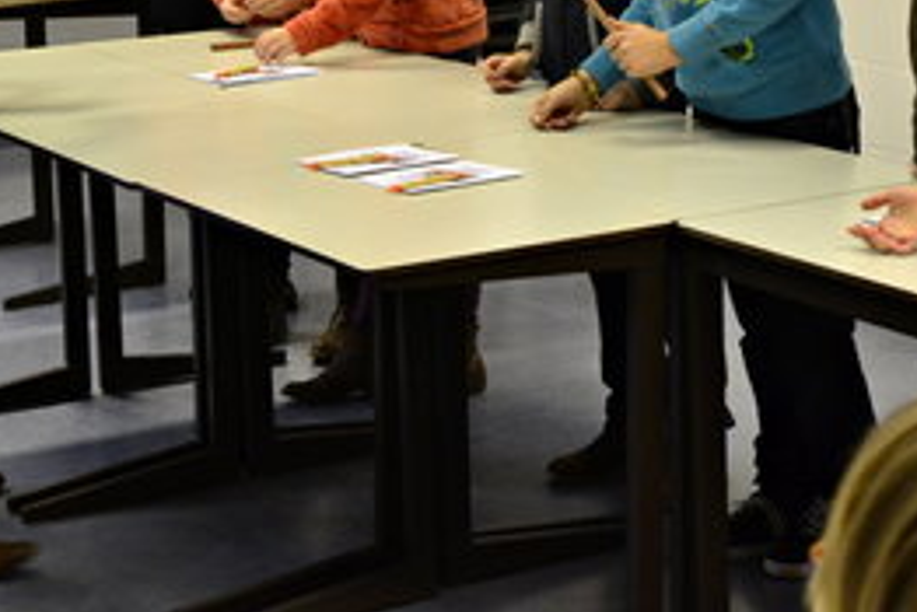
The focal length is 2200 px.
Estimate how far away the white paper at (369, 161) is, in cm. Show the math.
Edges: (305, 168), (446, 153)
Real span ≈ 20.4 cm
Span in the image = √((446 - 305)² + (168 - 153)²) = 142 px
Distance = focal length × real span / span in the image = 2200 × 20.4 / 142 = 316.1 cm
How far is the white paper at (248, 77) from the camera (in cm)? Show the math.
Edges: (197, 80), (316, 67)
Real span ≈ 20.9 cm
Span in the image = √((316 - 197)² + (80 - 67)²) = 120 px
Distance = focal length × real span / span in the image = 2200 × 20.9 / 120 = 383.2 cm
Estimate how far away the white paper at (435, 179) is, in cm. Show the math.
Edges: (376, 187), (508, 167)
Real span ≈ 18.3 cm
Span in the image = √((508 - 376)² + (187 - 167)²) = 134 px
Distance = focal length × real span / span in the image = 2200 × 18.3 / 134 = 300.4 cm
